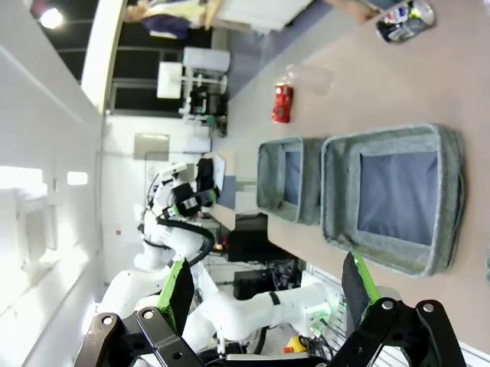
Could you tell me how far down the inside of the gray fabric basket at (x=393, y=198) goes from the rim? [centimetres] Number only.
7.2

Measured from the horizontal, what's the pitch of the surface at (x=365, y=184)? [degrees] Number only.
4

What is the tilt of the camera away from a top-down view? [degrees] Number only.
72

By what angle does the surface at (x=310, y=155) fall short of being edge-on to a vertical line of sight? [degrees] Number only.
4

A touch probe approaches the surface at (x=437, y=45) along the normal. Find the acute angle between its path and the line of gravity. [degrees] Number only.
0

